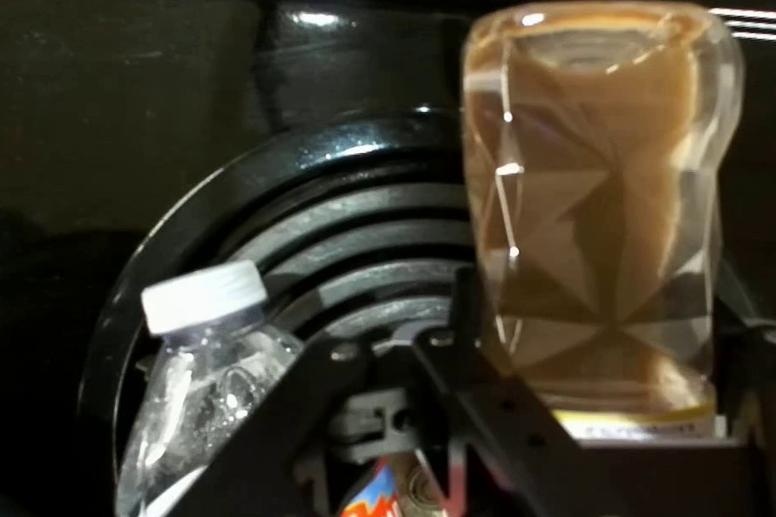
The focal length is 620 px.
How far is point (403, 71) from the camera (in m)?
0.200
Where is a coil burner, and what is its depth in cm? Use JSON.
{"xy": [391, 232], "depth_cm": 19.9}
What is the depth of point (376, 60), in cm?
19.9
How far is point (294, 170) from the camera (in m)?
0.202
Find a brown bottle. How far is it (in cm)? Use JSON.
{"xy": [594, 210], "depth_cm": 14.2}
